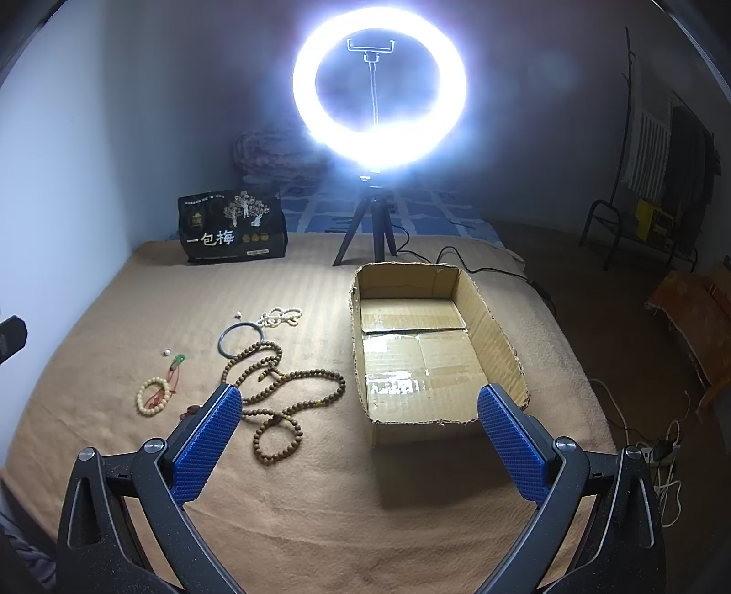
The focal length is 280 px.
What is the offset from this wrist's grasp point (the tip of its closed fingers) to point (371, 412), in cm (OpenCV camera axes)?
(1.2, 8.3, 16.4)

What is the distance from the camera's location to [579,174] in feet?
4.360

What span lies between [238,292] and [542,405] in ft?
1.686

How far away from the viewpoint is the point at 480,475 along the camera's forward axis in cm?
23.2

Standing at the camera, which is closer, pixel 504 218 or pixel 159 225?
pixel 159 225

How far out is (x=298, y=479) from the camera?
23.4 centimetres

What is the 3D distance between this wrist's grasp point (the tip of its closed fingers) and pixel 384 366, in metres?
0.223

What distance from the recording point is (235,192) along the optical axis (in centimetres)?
49.1

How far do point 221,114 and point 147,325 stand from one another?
1008 millimetres

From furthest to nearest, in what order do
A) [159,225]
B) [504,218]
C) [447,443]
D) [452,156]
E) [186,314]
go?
[504,218], [452,156], [159,225], [186,314], [447,443]

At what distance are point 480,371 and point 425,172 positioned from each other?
1256 millimetres

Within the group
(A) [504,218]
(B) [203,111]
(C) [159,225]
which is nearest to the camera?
(C) [159,225]

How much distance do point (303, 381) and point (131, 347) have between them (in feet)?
1.032

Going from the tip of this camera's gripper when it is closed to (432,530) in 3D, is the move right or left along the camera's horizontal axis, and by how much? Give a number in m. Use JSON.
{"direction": "right", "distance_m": 0.067}

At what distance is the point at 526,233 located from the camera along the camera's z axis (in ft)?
5.065

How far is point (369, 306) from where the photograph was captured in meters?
0.433

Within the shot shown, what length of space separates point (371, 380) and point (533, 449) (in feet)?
0.900

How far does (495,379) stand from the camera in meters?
0.307

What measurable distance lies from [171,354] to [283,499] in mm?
274

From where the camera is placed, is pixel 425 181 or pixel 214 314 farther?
pixel 425 181

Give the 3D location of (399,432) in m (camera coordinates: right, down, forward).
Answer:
(0.034, 0.113, 0.227)

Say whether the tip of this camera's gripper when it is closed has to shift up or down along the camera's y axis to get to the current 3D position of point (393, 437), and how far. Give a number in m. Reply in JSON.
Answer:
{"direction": "down", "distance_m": 0.085}

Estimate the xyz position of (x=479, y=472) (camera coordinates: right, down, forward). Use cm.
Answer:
(12.5, 17.5, 23.5)

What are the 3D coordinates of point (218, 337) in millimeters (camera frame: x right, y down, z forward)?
(-213, 51, 385)

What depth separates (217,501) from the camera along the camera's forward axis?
20.3 centimetres

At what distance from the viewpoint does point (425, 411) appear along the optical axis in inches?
11.47
